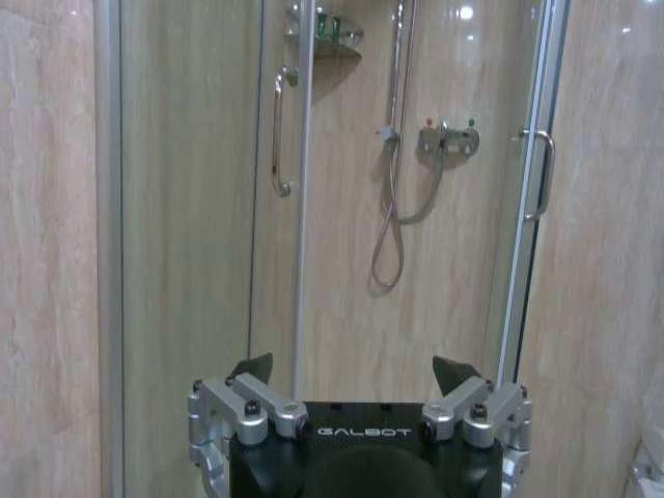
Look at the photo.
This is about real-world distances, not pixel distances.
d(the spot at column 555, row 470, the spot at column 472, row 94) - 99.0 cm
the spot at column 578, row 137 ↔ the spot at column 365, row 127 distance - 70.4 cm
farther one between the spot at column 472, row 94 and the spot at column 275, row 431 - the spot at column 472, row 94
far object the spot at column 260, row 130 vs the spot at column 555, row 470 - the spot at column 555, row 470
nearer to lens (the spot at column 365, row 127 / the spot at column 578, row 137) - the spot at column 578, row 137
